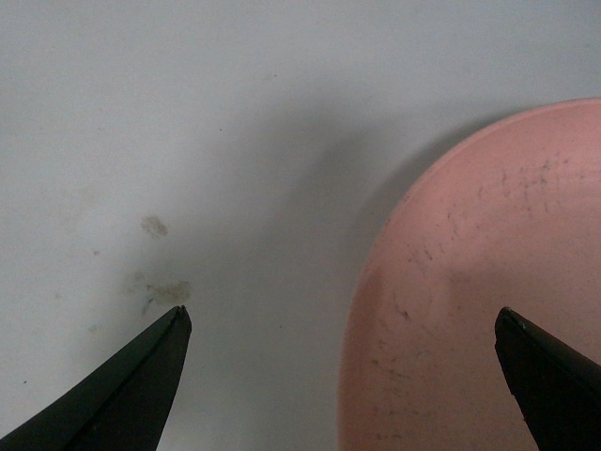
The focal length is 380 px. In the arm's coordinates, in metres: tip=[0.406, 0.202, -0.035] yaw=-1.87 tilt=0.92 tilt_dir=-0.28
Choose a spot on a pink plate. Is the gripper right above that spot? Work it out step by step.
Pink plate: pixel (495, 229)
Going straight down, the gripper lands at: (324, 331)
Offset right in the image ≈ 0.070 m
Offset up in the image ≈ 0.040 m
Image right, in the arm's axes = (cos(yaw), sin(yaw)) = (cos(-1.87), sin(-1.87)) = (-0.295, -0.956)
Image up, in the arm's axes = (-sin(yaw), cos(yaw)) = (0.956, -0.295)
Move = offset right × image right + offset up × image up = 0.070 × (-0.295, -0.956) + 0.040 × (0.956, -0.295) = (0.018, -0.079) m
Goal = tip + move = (0.406, 0.202) + (0.018, -0.079) = (0.424, 0.123) m
Distance to move = √(0.018² + (-0.079)²) = 0.081 m
Lined up (within 0.02 m)? 0.081 ≥ 0.02, so no
